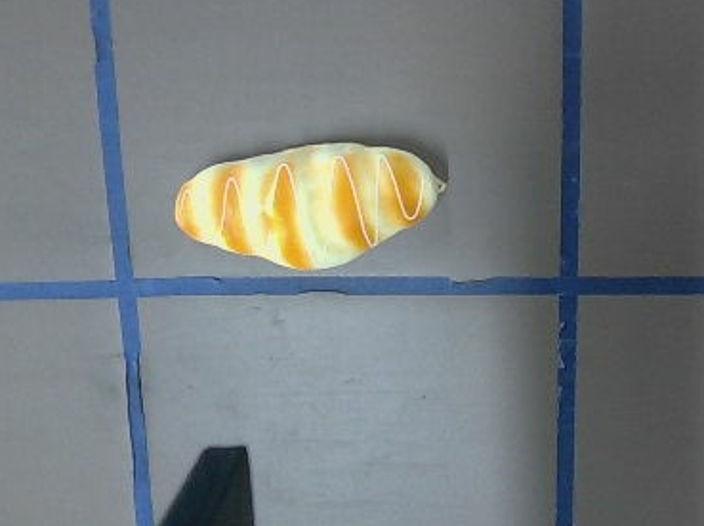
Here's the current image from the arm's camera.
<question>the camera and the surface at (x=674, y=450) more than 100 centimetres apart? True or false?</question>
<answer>False.</answer>
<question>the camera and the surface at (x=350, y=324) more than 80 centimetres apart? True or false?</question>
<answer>False.</answer>
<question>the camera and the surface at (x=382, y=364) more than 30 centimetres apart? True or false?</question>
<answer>True.</answer>
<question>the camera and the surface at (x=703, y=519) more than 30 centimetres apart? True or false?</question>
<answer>True.</answer>
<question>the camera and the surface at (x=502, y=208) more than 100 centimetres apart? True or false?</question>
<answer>False.</answer>
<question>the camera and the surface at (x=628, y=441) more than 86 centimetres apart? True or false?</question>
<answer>False.</answer>
